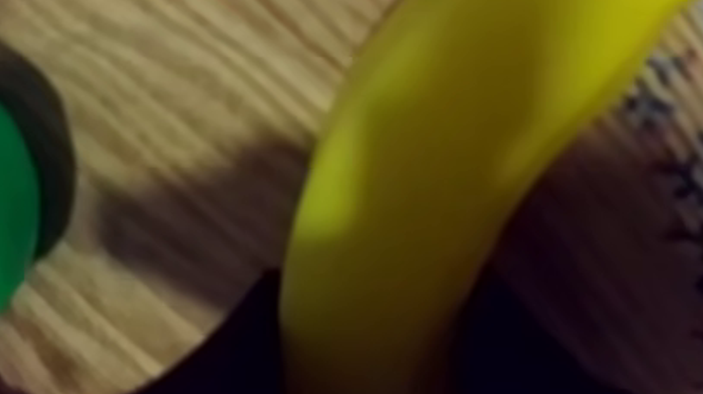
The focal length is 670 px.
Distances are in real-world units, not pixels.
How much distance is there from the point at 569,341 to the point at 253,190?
0.241 feet

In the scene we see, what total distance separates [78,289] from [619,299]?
13.4 cm

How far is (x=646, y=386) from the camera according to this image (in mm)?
125

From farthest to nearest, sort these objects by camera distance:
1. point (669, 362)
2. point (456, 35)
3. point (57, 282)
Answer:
point (57, 282)
point (669, 362)
point (456, 35)

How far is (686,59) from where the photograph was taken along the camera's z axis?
3.99 inches

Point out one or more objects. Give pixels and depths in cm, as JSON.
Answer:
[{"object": "yellow banana", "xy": [494, 132], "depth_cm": 9.6}, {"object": "round wooden board", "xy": [183, 97], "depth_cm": 14.0}]

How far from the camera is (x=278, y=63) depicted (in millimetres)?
130

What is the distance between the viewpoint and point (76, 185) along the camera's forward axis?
0.159 m

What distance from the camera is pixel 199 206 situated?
149 mm

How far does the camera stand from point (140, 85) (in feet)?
0.468

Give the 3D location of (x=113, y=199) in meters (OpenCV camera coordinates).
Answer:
(-0.058, 0.001, 0.156)

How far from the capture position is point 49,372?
18.4 centimetres

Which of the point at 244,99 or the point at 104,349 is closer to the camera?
the point at 244,99

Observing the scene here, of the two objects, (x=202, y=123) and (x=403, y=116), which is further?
(x=202, y=123)

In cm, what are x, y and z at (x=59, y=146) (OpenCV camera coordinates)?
(-7.3, -1.2, 15.6)

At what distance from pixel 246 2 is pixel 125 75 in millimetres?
36

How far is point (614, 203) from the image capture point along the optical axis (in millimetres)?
116

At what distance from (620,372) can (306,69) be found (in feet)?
0.290
